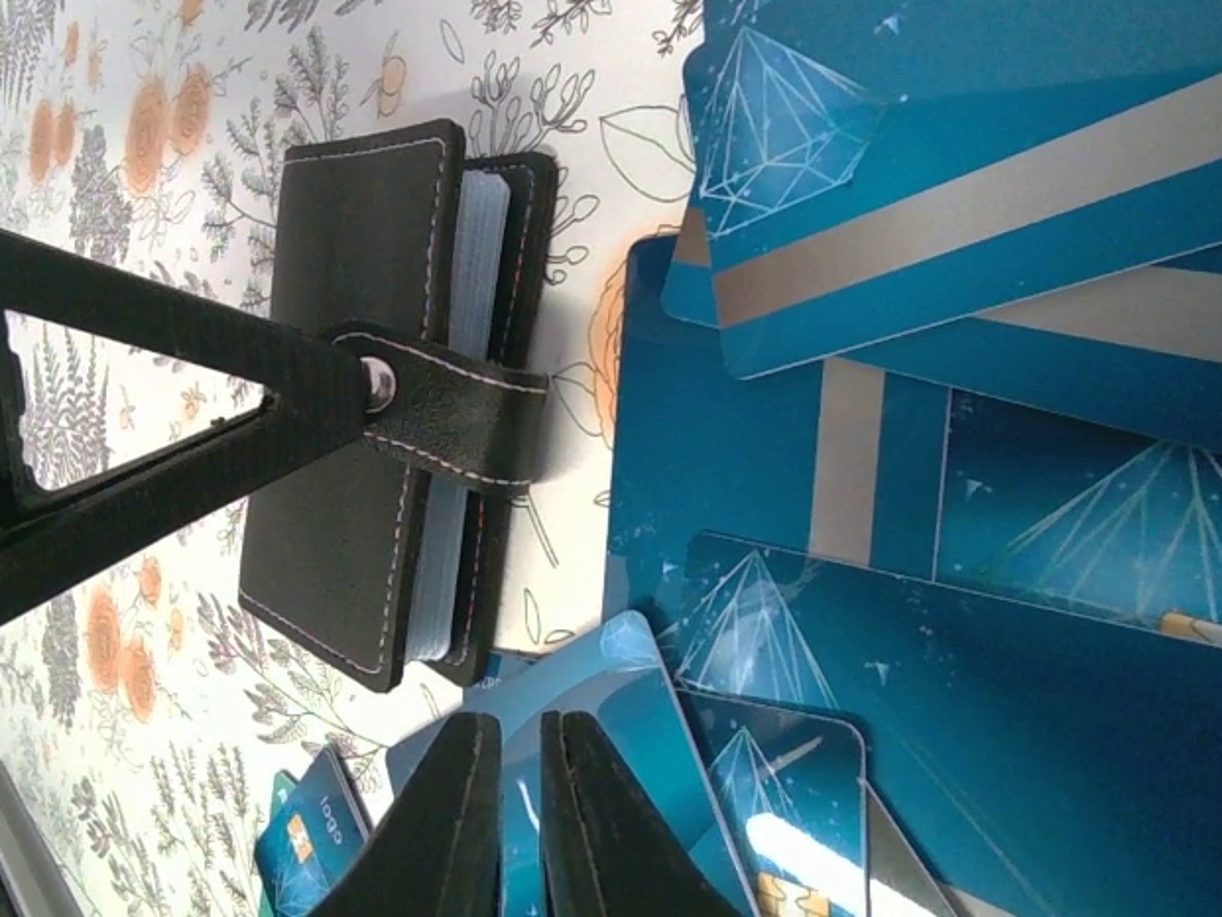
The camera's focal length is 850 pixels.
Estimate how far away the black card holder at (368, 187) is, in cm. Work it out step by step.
Actual span ≈ 10.4 cm
Opposite edges: (370, 687), (429, 123)
Span in the image = sqrt((429 - 370)^2 + (687 - 123)^2) = 567 px
Depth = focal length * actual span / span in the image = 850 * 10.4 / 567 = 15.6 cm
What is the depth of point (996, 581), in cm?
10.1
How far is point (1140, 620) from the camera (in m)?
0.09
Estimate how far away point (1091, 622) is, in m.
0.09
